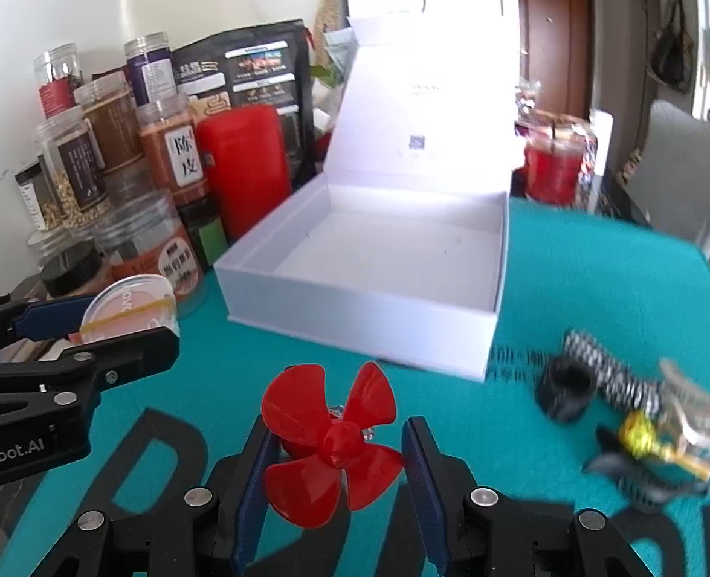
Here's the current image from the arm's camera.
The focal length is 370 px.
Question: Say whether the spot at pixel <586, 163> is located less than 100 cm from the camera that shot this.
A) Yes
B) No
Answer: A

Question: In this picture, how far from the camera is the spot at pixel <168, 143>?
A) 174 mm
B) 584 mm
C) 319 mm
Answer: C

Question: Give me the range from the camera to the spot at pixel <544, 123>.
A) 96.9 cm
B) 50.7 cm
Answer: B

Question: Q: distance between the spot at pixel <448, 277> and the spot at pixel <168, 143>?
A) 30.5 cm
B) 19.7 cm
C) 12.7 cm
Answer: A

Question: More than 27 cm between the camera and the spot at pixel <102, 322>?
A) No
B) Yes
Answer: A

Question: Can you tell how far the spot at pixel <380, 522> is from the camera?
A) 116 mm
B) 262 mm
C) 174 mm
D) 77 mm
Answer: C

